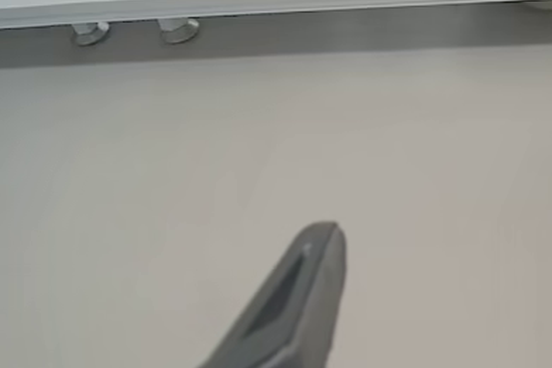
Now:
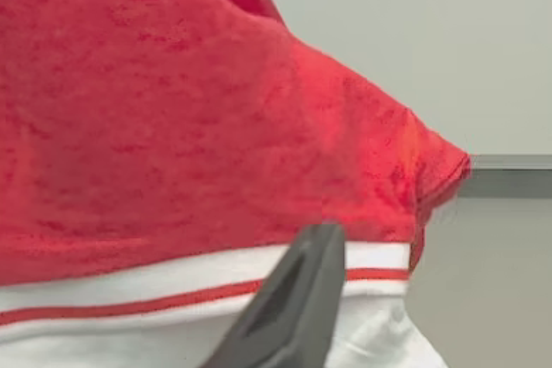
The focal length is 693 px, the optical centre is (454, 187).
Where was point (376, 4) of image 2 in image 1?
out of view
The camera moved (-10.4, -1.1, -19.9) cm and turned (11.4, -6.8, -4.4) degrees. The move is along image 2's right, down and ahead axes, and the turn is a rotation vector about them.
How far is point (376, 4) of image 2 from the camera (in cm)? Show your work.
In image 1: out of view, so can't triangulate
Depth by eye ≈ 72.4 cm
